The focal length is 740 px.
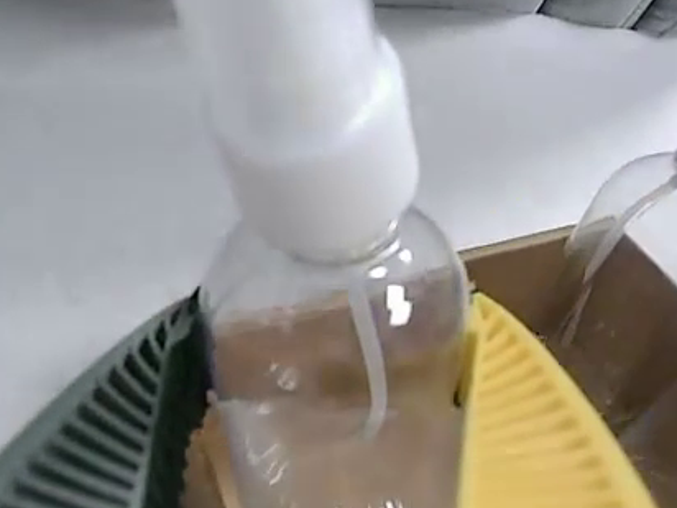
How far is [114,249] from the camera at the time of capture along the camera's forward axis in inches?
11.47

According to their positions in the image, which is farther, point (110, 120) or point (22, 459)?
point (110, 120)

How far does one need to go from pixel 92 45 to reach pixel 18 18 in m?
0.05

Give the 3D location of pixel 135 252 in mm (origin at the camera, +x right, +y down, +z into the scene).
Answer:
(-81, -1, 292)

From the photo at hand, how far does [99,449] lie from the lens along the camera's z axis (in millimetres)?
94

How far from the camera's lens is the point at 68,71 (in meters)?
0.36

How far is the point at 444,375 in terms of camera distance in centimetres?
11.2

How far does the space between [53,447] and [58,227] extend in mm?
217

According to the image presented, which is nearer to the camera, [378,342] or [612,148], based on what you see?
[378,342]

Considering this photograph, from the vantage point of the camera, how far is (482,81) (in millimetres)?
443

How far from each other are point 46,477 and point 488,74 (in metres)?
0.40

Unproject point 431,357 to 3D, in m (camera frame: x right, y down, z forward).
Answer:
(0.013, 0.015, 0.109)

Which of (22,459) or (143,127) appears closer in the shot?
(22,459)

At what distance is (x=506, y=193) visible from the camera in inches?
14.86

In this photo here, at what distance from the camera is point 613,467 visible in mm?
88

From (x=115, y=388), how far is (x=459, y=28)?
0.42 metres

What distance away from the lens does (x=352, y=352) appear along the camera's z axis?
0.344 feet
